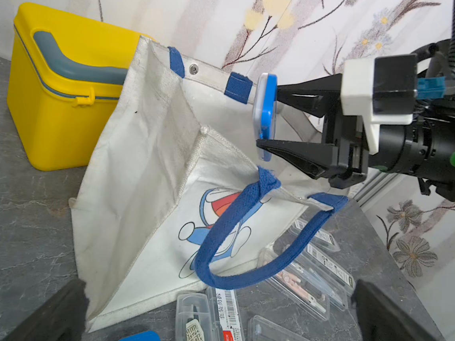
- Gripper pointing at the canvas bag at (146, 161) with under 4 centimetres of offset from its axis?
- no
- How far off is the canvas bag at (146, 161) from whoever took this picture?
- roughly 23.2 centimetres
